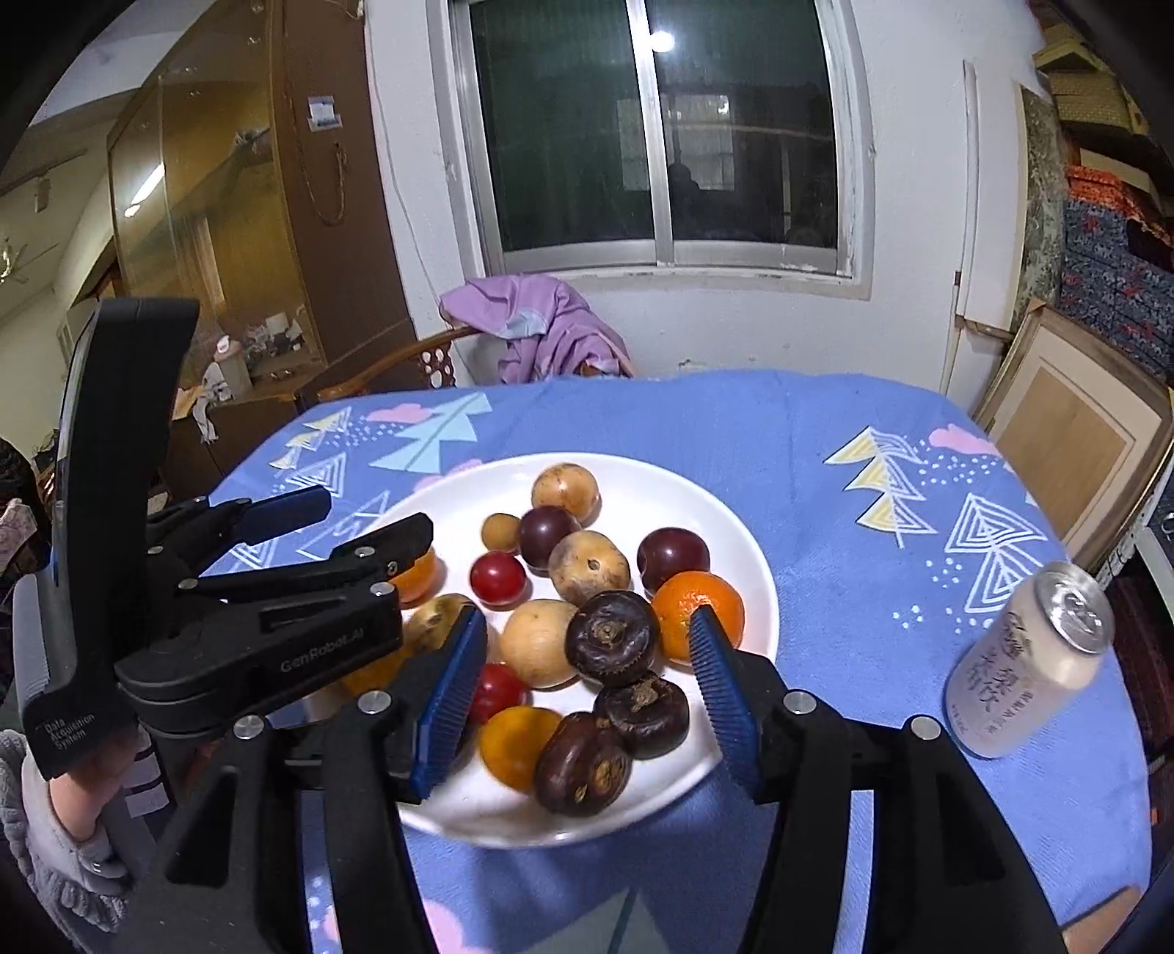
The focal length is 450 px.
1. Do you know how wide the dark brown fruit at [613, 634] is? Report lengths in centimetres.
Just about 3.9 centimetres.
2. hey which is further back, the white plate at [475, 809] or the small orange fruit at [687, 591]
The small orange fruit, I'd say.
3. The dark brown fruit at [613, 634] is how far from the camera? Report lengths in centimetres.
It's roughly 18.4 centimetres from the lens.
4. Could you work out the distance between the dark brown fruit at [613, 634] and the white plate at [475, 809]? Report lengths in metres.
0.098 metres or so.
